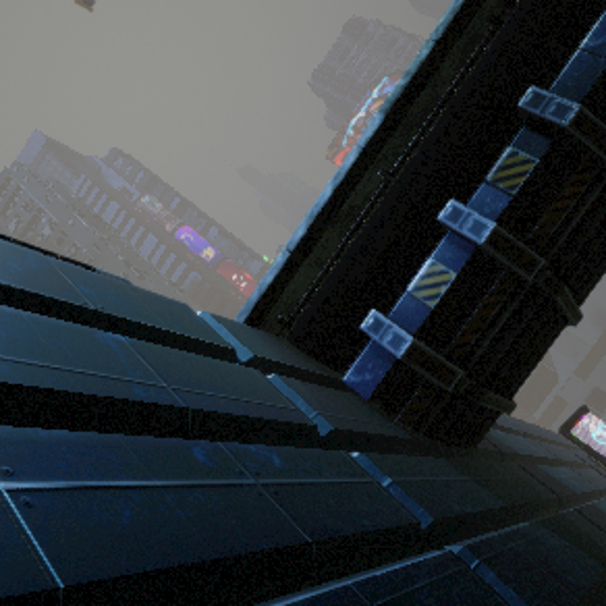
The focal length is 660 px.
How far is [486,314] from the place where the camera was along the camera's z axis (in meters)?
6.66

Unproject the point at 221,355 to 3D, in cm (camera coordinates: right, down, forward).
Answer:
(-65, 40, 514)

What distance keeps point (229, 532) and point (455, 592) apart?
163cm

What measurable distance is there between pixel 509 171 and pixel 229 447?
14.5 ft

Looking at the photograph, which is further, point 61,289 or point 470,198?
point 470,198

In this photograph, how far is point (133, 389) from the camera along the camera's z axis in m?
3.29

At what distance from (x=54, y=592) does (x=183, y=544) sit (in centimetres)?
64

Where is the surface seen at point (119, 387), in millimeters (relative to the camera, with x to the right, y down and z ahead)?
(-895, 400, 3198)

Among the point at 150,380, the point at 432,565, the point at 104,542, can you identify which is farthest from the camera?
the point at 432,565

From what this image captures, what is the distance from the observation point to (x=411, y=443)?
6667 mm

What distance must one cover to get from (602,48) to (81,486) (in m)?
6.25

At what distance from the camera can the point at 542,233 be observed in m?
6.56

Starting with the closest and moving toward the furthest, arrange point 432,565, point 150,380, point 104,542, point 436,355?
point 104,542 < point 150,380 < point 432,565 < point 436,355

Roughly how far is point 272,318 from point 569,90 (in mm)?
3748

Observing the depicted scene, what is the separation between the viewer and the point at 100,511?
221 centimetres

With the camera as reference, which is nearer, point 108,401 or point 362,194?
point 108,401

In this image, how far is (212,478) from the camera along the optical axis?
298cm

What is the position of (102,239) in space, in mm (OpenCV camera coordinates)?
(-23073, -7367, 74513)

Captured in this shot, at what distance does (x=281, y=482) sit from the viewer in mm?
3463

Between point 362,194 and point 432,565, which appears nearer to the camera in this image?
point 432,565

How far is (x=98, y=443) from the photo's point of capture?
2594mm

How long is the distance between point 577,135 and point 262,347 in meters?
3.55

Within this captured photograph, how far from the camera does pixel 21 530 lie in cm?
188
